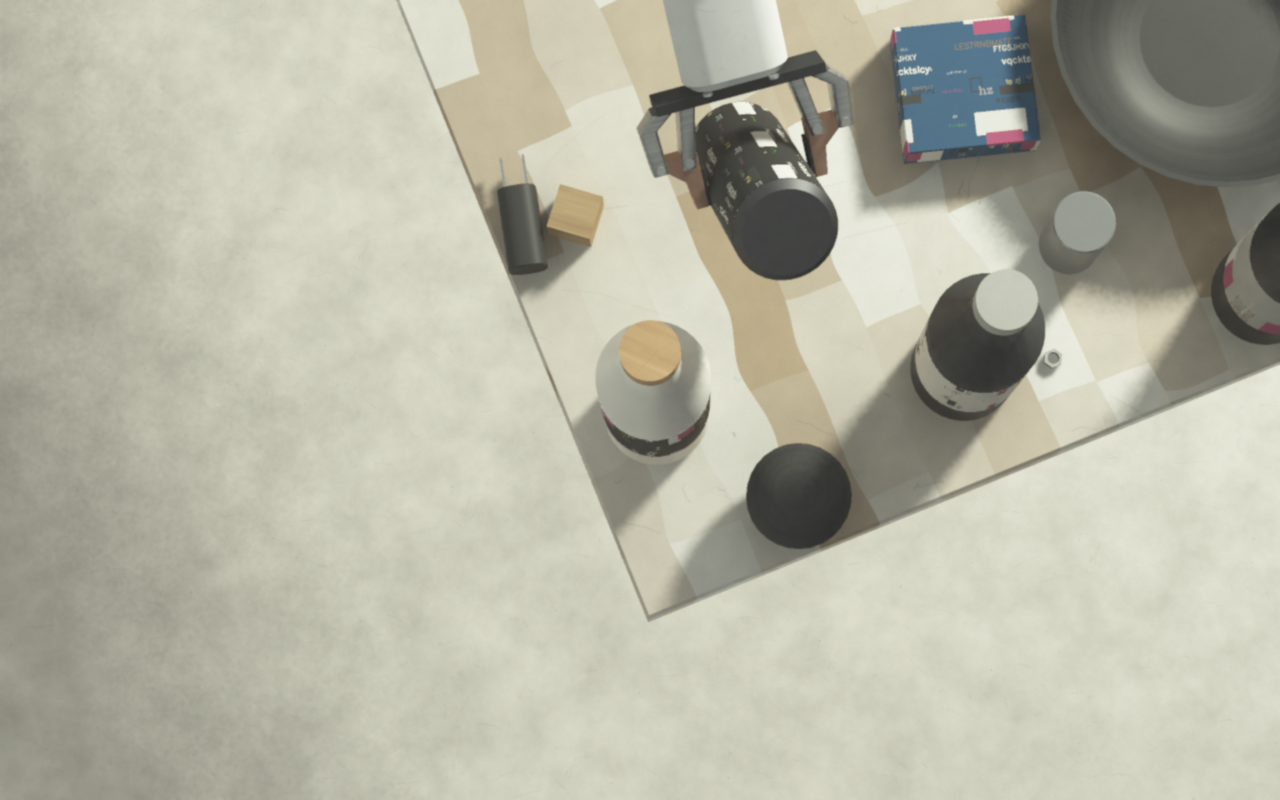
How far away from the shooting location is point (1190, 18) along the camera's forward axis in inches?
64.03

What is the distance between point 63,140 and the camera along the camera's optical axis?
2512mm

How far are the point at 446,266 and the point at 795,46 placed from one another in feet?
2.950

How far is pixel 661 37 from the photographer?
5.366 feet

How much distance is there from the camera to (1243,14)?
64.02 inches

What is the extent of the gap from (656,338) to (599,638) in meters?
1.092

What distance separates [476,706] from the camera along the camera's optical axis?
7.998ft

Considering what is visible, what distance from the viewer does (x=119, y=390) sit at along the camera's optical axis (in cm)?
248.1

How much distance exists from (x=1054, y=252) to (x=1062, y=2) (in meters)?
0.142

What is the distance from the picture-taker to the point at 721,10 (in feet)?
4.551

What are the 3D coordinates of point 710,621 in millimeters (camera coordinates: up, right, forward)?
(-191, 61, 2443)

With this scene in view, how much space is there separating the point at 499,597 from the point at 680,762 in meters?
0.210

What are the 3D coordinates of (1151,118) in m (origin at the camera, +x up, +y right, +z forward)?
(0.160, 0.291, 1.613)

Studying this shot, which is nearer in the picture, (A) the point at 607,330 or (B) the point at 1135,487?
(A) the point at 607,330

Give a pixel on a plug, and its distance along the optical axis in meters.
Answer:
(521, 226), 1.596 meters

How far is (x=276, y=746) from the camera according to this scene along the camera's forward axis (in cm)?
243.7

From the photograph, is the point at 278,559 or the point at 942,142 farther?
the point at 278,559

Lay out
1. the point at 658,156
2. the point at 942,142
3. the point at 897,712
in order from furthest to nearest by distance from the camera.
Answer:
the point at 897,712 > the point at 942,142 > the point at 658,156
